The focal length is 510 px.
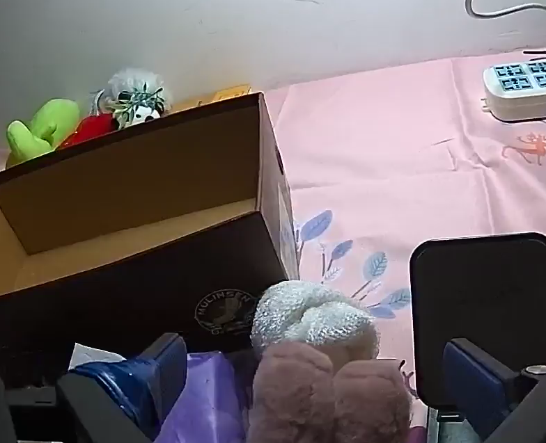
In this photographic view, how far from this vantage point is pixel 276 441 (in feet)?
0.666

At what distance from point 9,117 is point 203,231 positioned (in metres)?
0.734

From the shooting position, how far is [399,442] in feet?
0.751

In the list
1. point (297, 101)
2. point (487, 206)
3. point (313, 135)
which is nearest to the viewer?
point (487, 206)

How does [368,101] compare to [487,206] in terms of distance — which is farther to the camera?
[368,101]

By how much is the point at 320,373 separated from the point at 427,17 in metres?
0.605

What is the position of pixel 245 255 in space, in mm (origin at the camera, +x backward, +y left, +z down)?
(-325, 17, 21)

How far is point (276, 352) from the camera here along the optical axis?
0.230 meters

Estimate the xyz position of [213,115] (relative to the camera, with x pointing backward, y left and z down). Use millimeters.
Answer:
(-488, 57, -101)

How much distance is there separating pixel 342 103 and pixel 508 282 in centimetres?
48.6

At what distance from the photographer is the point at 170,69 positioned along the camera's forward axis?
774 mm

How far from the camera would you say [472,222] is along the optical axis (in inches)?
16.30

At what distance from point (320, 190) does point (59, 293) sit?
11.32 inches

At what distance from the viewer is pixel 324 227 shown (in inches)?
18.63

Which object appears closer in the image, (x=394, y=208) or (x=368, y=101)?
(x=394, y=208)

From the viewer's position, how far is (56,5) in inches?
28.61

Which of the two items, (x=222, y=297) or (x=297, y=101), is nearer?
(x=222, y=297)

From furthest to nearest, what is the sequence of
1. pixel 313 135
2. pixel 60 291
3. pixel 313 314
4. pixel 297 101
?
pixel 297 101 → pixel 313 135 → pixel 60 291 → pixel 313 314

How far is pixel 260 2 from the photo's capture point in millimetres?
695

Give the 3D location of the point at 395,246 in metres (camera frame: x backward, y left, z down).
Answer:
(-0.423, -0.101, 0.021)

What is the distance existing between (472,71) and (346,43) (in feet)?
0.608

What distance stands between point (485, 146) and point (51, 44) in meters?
0.679

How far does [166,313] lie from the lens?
1.128 feet
